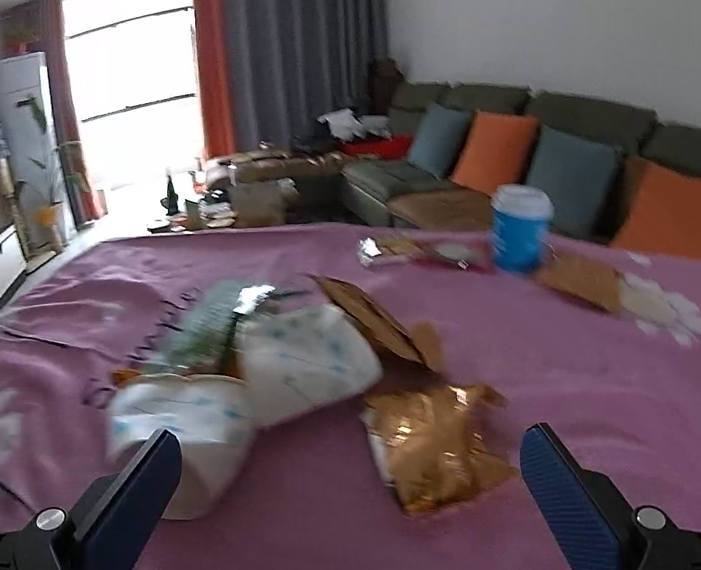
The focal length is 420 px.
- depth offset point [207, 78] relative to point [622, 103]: 1.83 meters
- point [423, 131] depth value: 2.40 meters
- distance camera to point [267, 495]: 0.18 meters
